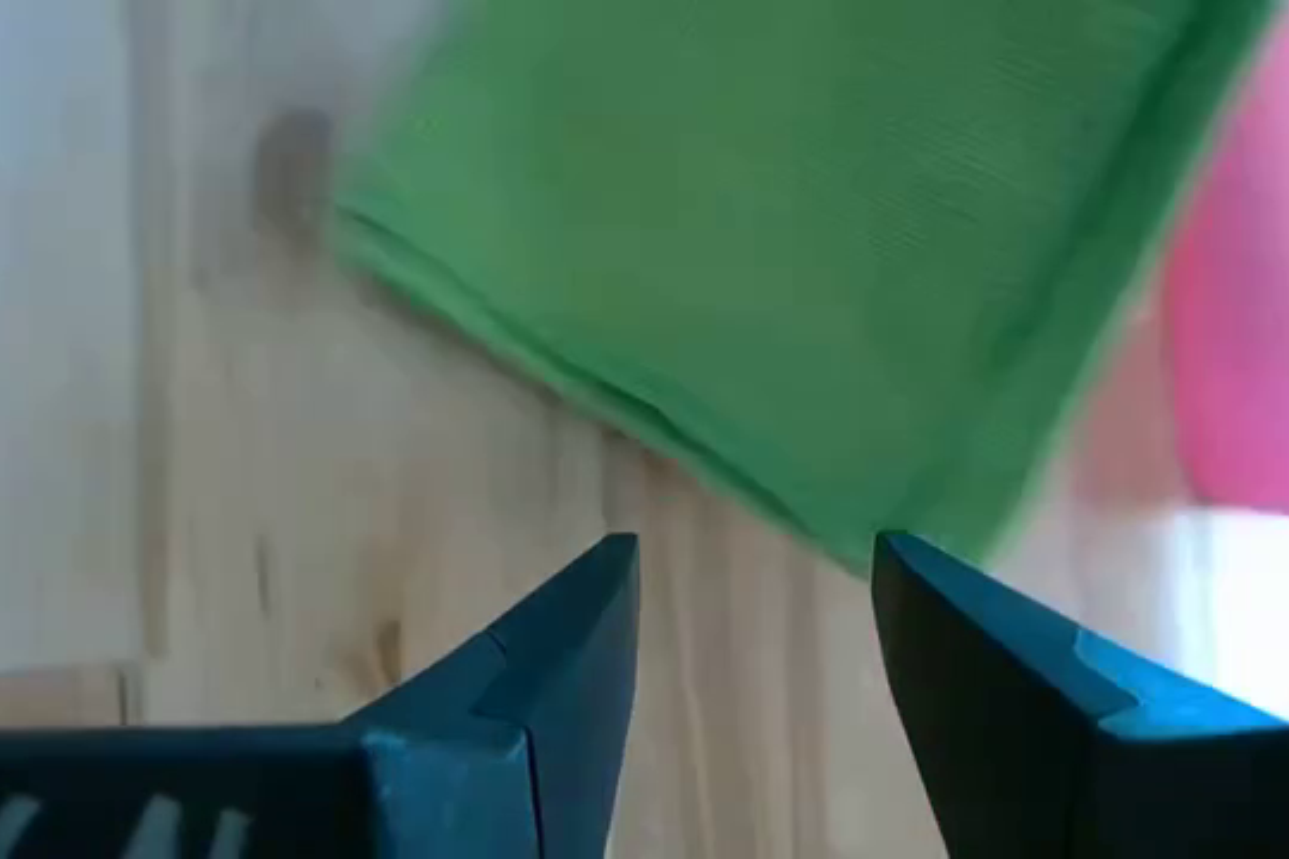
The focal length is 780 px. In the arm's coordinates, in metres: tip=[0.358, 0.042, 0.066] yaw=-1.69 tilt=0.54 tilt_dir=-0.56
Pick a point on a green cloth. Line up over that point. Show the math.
Green cloth: at (786, 215)
Going straight down, the gripper lands at: (652, 548)
Gap right in the picture ≈ 0.030 m
Gap up in the picture ≈ 0.080 m
Picture right, in the arm's axes = (cos(yaw), sin(yaw)) = (cos(-1.69), sin(-1.69)) = (-0.119, -0.993)
Picture up, in the arm's axes = (-sin(yaw), cos(yaw)) = (0.993, -0.119)
Move = gap right · picture right + gap up · picture up = 0.030 · (-0.119, -0.993) + 0.080 · (0.993, -0.119) = (0.076, -0.039) m
Goal = tip + move = (0.358, 0.042) + (0.076, -0.039) = (0.434, 0.003) m
Distance to move = √(0.076² + (-0.039)²) = 0.085 m
Lined up to begin with (within 0.02 m)? 0.085 ≥ 0.02, so no
